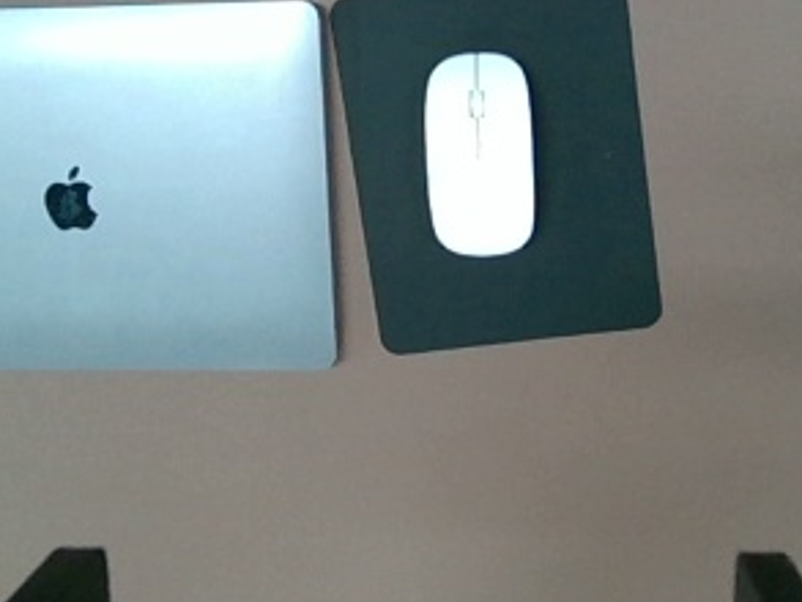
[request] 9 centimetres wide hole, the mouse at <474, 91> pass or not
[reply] yes
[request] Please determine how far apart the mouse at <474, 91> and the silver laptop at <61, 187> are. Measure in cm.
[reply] 24.7 centimetres
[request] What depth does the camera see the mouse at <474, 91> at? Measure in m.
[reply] 0.575 metres
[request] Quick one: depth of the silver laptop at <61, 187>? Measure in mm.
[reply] 610 millimetres
